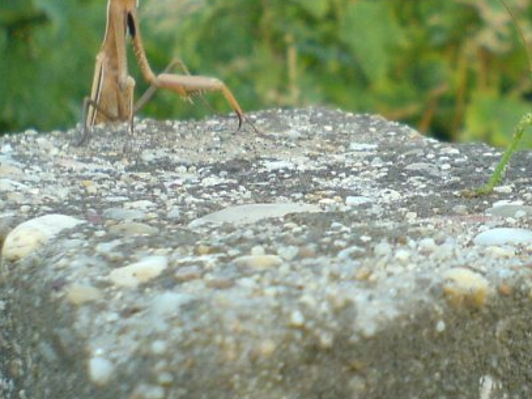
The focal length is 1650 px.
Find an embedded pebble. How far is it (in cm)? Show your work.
Position in the image: (252, 213)
Opposite edges: (187, 224), (318, 207)
Apparent span = sqrt((318 - 187)**2 + (224 - 207)**2) = 132 px
True span ~ 1.4 cm
Depth = focal length * true span / apparent span = 1650 * 1.4 / 132 = 17.5 cm
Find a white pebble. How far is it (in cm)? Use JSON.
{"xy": [34, 234], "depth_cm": 16.4}
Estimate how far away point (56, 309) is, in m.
0.152
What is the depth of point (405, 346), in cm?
15.0
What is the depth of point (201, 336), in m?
0.146
